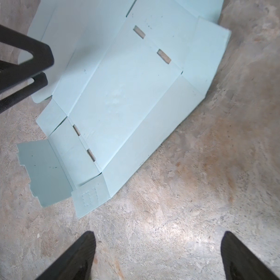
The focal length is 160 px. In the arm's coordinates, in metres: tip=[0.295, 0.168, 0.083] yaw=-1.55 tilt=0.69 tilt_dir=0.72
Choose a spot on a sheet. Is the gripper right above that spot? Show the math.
Sheet: pixel (123, 92)
Going straight down, the gripper lands at: (186, 207)
Offset right in the picture ≈ -0.074 m
Offset up in the picture ≈ 0.120 m
Picture right, in the arm's axes = (cos(yaw), sin(yaw)) = (cos(-1.55), sin(-1.55)) = (0.021, -1.000)
Picture up, in the arm's axes = (-sin(yaw), cos(yaw)) = (1.000, 0.021)
Move = offset right × picture right + offset up × picture up = -0.074 × (0.021, -1.000) + 0.120 × (1.000, 0.021) = (0.118, 0.077) m
Goal = tip + move = (0.295, 0.168) + (0.118, 0.077) = (0.413, 0.245) m
Length of the move = √(0.118² + 0.077²) = 0.141 m
Lined up (within 0.02 m)? 0.141 ≥ 0.02, so no
